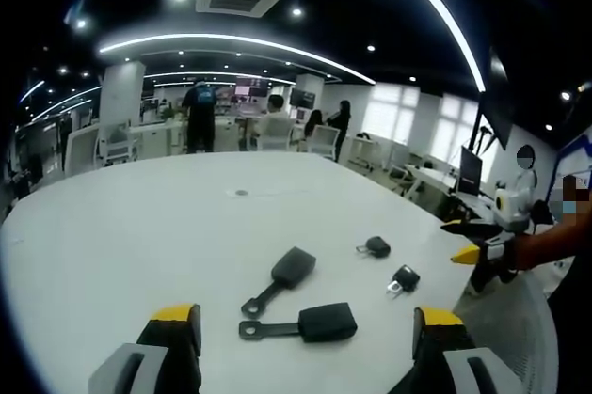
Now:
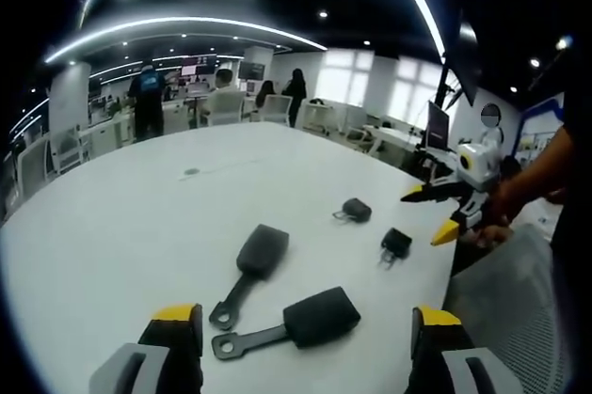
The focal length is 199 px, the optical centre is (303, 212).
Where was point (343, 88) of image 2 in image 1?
[389, 124]
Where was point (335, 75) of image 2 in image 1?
[382, 110]
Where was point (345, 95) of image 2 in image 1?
[391, 131]
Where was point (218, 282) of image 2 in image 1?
[254, 284]
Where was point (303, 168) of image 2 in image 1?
[339, 204]
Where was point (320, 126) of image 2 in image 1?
[365, 161]
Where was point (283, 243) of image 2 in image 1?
[311, 264]
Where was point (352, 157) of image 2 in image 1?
[386, 198]
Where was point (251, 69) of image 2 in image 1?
[302, 97]
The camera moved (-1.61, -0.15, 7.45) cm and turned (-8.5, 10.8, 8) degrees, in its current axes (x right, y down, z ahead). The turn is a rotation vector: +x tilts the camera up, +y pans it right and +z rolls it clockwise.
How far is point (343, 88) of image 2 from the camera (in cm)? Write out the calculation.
In image 1: (389, 124)
Lens distortion: too large to triangulate
Depth by eye ~ 481.6 cm
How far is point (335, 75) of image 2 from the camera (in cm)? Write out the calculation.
In image 1: (382, 110)
Lens distortion: too large to triangulate
Depth by eye ~ 477.9 cm
